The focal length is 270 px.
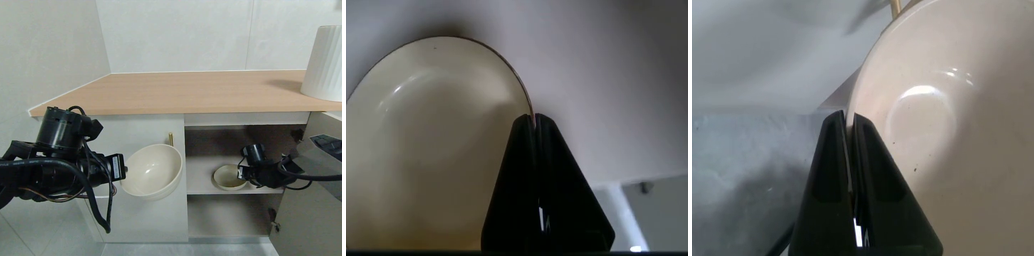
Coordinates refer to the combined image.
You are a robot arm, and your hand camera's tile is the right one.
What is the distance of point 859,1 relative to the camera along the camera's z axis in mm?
257

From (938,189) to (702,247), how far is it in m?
0.676

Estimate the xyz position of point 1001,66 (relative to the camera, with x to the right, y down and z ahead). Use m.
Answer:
(0.081, -0.036, 0.169)

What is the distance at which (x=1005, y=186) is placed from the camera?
0.175m

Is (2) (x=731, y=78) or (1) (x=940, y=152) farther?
(2) (x=731, y=78)

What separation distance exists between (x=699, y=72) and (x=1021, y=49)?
38.0 cm

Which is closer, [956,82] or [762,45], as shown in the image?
[956,82]

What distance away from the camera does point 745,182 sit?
0.680 metres

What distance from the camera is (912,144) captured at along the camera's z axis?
0.181 metres

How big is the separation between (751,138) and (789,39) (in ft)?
1.556

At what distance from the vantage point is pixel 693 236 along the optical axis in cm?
60.4

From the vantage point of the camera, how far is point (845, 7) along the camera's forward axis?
0.858 ft

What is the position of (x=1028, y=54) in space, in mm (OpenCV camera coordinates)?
(88, -40, 156)

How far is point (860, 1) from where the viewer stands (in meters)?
0.257

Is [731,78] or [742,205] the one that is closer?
[731,78]

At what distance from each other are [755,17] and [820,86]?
0.231m

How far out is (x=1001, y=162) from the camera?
0.181 meters

